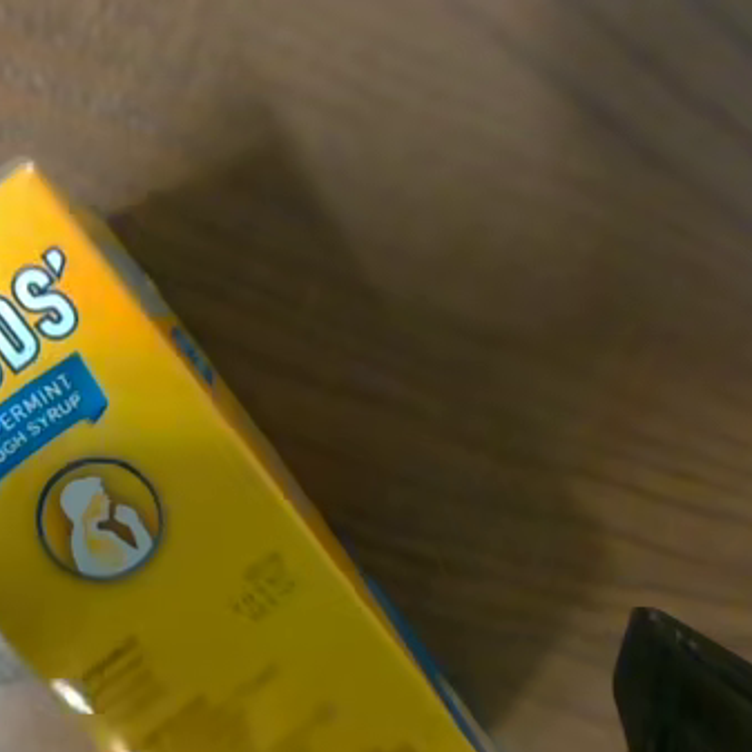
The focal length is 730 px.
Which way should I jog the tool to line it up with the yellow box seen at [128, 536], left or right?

From what I can see, left.

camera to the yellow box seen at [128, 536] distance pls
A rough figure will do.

I'd say 9 cm.

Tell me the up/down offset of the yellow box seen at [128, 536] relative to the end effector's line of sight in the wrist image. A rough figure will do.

Around 2 cm up, I think.

